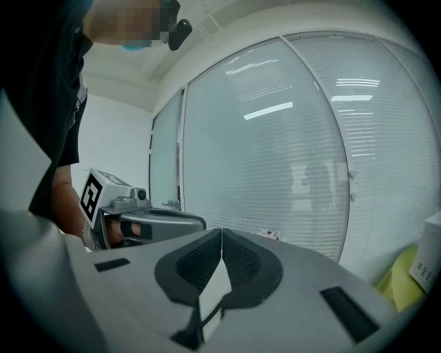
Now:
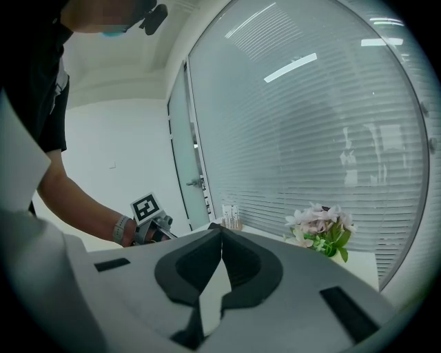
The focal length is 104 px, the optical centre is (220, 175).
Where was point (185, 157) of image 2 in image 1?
[164, 176]
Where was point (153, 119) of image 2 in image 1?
[136, 130]
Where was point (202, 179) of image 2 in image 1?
[179, 201]
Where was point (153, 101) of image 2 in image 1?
[140, 111]
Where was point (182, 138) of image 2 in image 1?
[163, 157]
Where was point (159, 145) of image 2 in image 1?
[137, 157]
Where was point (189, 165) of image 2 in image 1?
[167, 186]
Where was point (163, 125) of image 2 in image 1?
[144, 138]
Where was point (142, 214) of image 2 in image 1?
moved
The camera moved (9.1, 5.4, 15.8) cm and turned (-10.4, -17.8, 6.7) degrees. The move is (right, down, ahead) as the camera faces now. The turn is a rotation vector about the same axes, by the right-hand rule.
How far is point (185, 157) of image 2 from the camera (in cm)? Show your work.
Match in image 1: (164, 176)
Lens distortion: too large to triangulate
Estimated depth ≈ 106.6 cm
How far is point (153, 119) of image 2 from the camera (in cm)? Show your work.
Match in image 1: (136, 130)
Lens distortion: too large to triangulate
Estimated depth ≈ 141.7 cm
